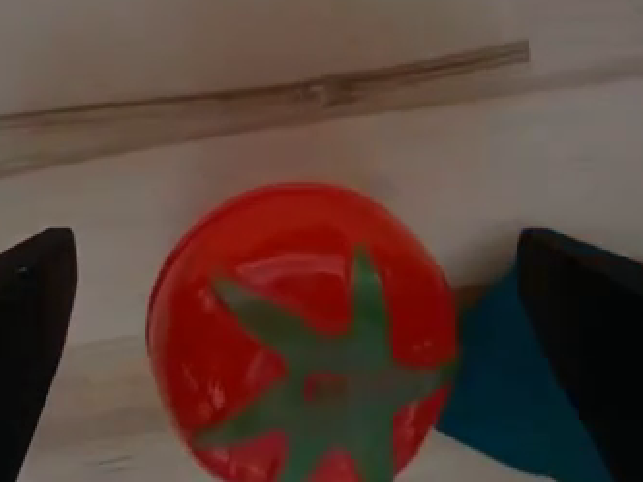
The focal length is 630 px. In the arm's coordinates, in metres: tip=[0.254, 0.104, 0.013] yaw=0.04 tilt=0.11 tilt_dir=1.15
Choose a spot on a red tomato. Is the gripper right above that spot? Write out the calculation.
Red tomato: pixel (301, 337)
Going straight down, the gripper lands at: (300, 264)
Error right in the picture ≈ -0.002 m
Error up in the picture ≈ -0.005 m
Picture right, in the arm's axes = (cos(yaw), sin(yaw)) = (cos(0.04), sin(0.04)) = (0.999, 0.040)
Picture up, in the arm's axes = (-sin(yaw), cos(yaw)) = (-0.040, 0.999)
Move = error right × picture right + error up × picture up = -0.002 × (0.999, 0.040) + (-0.005) × (-0.040, 0.999) = (-0.002, -0.005) m
Goal = tip + move = (0.254, 0.104) + (-0.002, -0.005) = (0.252, 0.099) m
Distance to move = √((-0.002)² + (-0.005)²) = 0.005 m
Lined up (within 0.02 m)? 0.005 < 0.02, so yes
